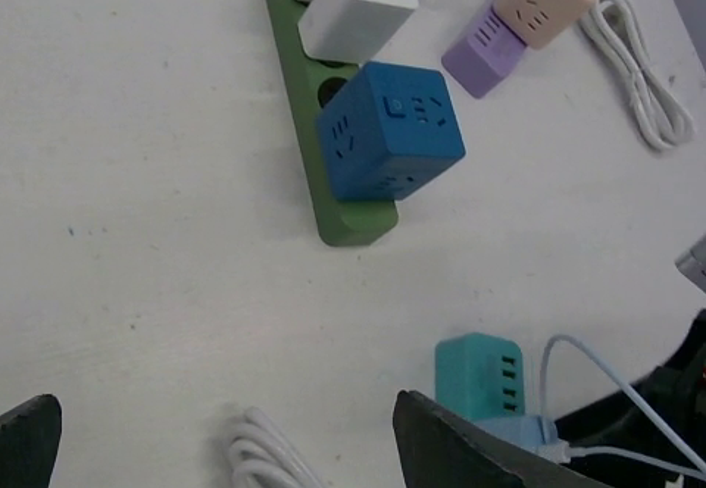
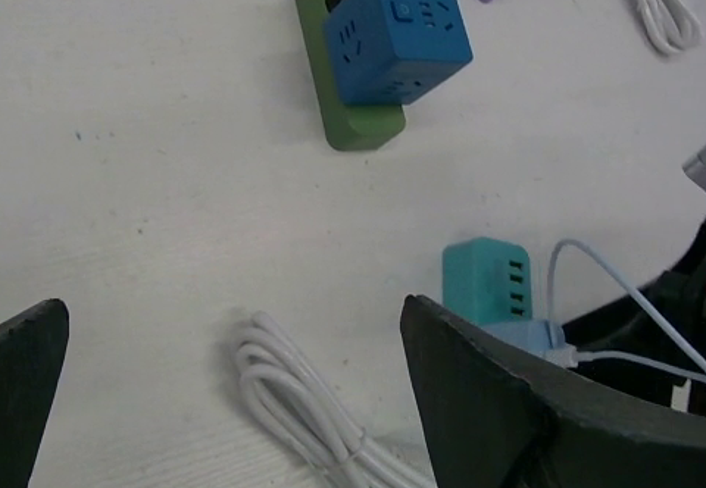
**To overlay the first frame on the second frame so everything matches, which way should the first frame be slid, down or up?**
up

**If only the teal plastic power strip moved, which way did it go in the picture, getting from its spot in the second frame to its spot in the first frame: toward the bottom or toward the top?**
toward the bottom

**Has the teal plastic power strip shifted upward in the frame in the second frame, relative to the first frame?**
yes

